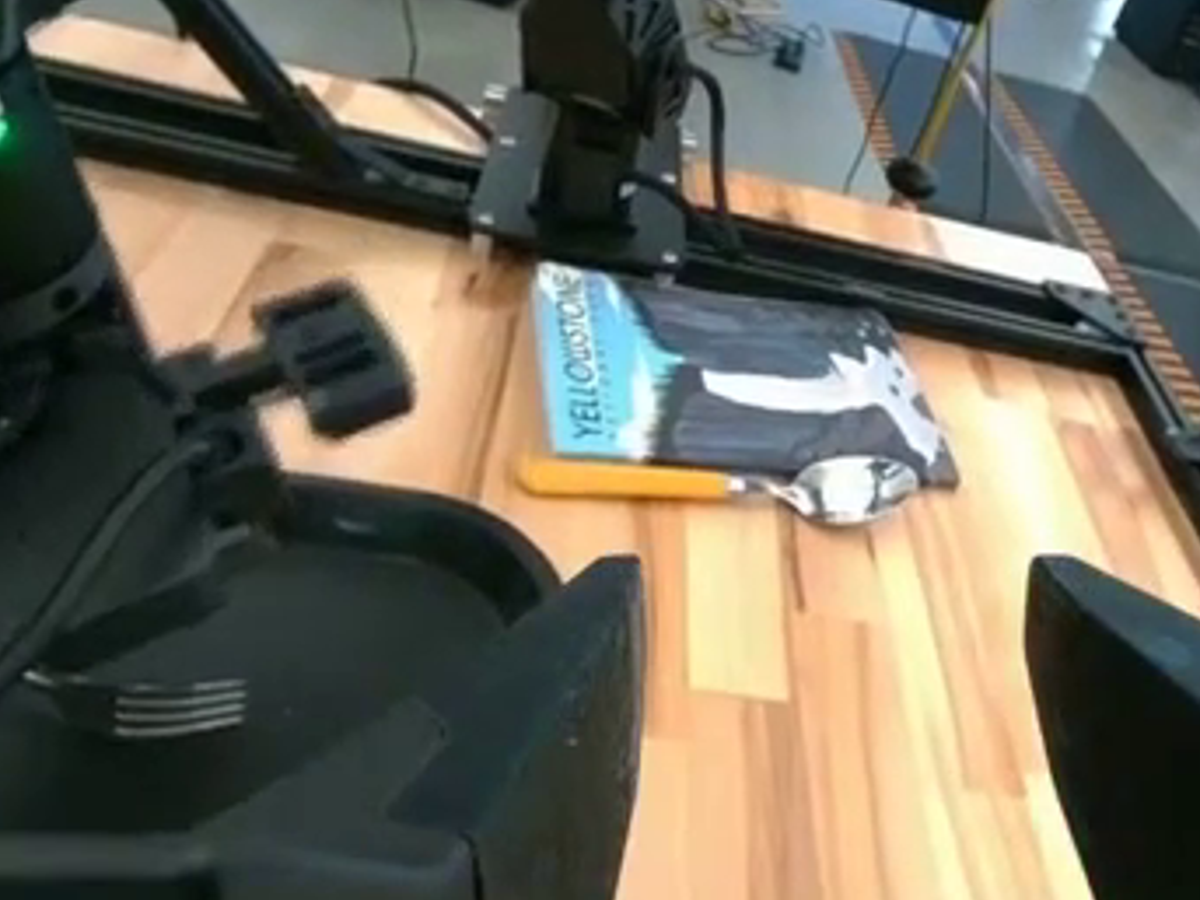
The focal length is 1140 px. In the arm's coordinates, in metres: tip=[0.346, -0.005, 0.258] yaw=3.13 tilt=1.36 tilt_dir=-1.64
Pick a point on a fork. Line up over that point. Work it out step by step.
Fork: pixel (117, 709)
Spot straight below the gripper: below the image
Gap right in the image ≈ -0.152 m
Gap up in the image ≈ 0.175 m
Image right, in the arm's axes = (cos(yaw), sin(yaw)) = (cos(3.13), sin(3.13)) = (-1.000, 0.012)
Image up, in the arm's axes = (-sin(yaw), cos(yaw)) = (-0.012, -1.000)
Move = gap right * image right + gap up * image up = -0.152 * (-1.000, 0.012) + 0.175 * (-0.012, -1.000) = (0.150, -0.177) m
Goal = tip + move = (0.346, -0.005) + (0.150, -0.177) = (0.496, -0.182) m
Length of the move = sqrt(0.150^2 + (-0.177)^2) = 0.232 m
Lined up before the move (within 0.02 m)? 0.232 >= 0.02, so no
